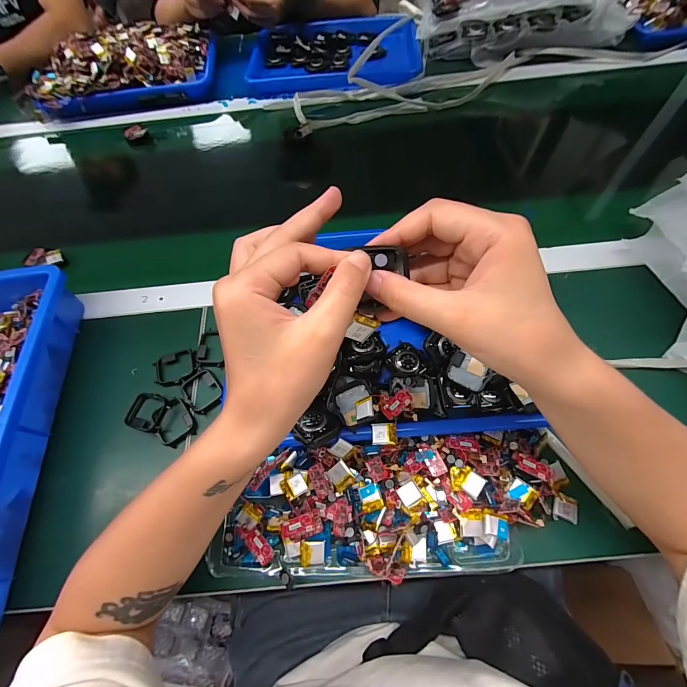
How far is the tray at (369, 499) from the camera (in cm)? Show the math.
Edges: (224, 523), (577, 504)
Real size ≈ 30.6 cm
Size in pixels = √((577 - 224)² + (523 - 504)²) = 354 px
Focal length ≈ 340 px
Distance from the camera = focal length × real size / size in pixels = 340 × 30.6 / 354 = 29.4 cm
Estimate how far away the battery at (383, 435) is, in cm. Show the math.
Edges: (371, 434), (396, 434)
Real size ≈ 2.1 cm
Size in pixels = 396 - 371 = 25 px
Distance from the camera = focal length × real size / size in pixels = 340 × 2.1 / 25 = 28.6 cm
